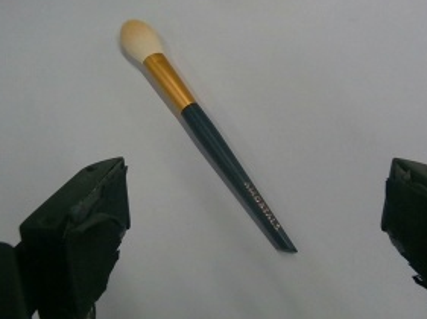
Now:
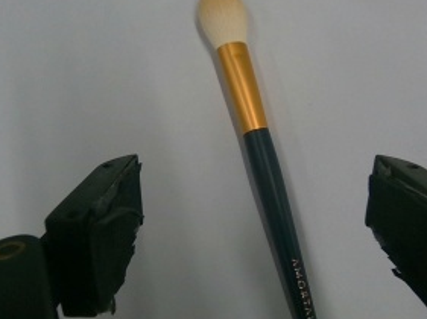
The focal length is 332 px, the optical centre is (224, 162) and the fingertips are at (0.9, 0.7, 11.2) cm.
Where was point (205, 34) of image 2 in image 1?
[131, 55]
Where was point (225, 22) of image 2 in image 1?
[143, 42]
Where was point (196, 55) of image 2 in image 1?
[129, 73]
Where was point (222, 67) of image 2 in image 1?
[151, 74]
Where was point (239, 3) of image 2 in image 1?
[150, 30]
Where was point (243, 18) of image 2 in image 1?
[156, 38]
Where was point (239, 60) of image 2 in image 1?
[162, 64]
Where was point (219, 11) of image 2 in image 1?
[137, 35]
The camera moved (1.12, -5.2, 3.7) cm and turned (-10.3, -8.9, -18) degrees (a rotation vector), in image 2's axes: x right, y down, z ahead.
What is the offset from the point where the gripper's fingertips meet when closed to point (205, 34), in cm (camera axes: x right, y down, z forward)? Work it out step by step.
Same point in image 1: (131, 55)
Lens distortion: small
With the camera's turn undone = (131, 55) rotated by (10.3, 8.9, 18) degrees = (228, -29)
Shift in y = -29 - 34 = -63 px
Pixels from centre = -29 - 162 = -191 px
Depth = (focal length × move down - pixels from centre × move ahead) / shift = (332 × (-5.2) - (-191) × 3.7) / (-63) = (-1726.4 - (-706.7)) / (-63) = -1019.7 / (-63) = 16.2 cm
Right of the camera = (x - centre x) × depth / focal length = (205 - 224) × 16.2 / 332 = -0.9 cm
Down from the camera = (y - centre y) × depth / focal length = (34 - 162) × 16.2 / 332 = -6.2 cm
From the fingertips = (right, down, depth) - fingertips = (-0.9, -6.2, 16.2) - (0.9, 0.7, 11.2) = (-1.8, -6.9, 5.0) cm
Between the fingers? no
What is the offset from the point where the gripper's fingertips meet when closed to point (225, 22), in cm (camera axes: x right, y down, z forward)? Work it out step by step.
Same point in image 1: (143, 42)
Lens distortion: small
With the camera's turn undone = (143, 42) rotated by (10.3, 8.9, 18) degrees = (244, -40)
Shift in y = -40 - 22 = -62 px
Pixels from centre = -40 - 162 = -202 px
Depth = (focal length × move down - pixels from centre × move ahead) / shift = (332 × (-5.2) - (-202) × 3.7) / (-62) = (-1726.4 - (-747.4)) / (-62) = -979 / (-62) = 15.8 cm
Right of the camera = (x - centre x) × depth / focal length = (225 - 224) × 15.8 / 332 = 0.0 cm
Down from the camera = (y - centre y) × depth / focal length = (22 - 162) × 15.8 / 332 = -6.7 cm
From the fingertips = (right, down, depth) - fingertips = (0.0, -6.7, 15.8) - (0.9, 0.7, 11.2) = (-0.9, -7.4, 4.6) cm
Between the fingers? no
